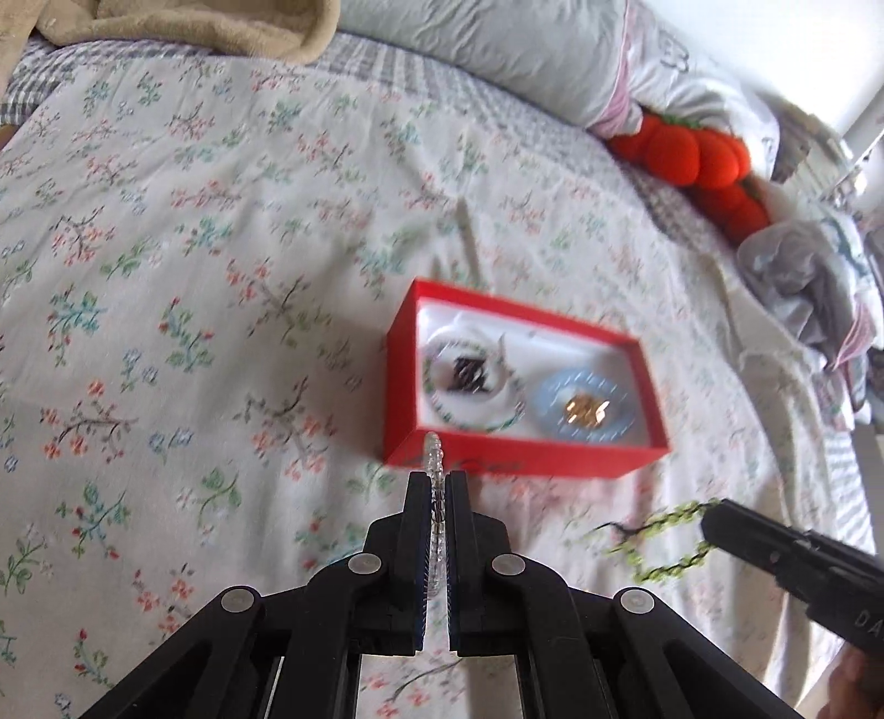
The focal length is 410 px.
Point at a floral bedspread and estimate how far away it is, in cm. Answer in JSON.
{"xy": [216, 233], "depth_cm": 24.7}
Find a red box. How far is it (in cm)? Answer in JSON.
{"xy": [498, 453], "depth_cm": 21.1}
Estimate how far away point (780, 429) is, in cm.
40.5
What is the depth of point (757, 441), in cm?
38.9
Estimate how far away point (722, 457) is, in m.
0.354
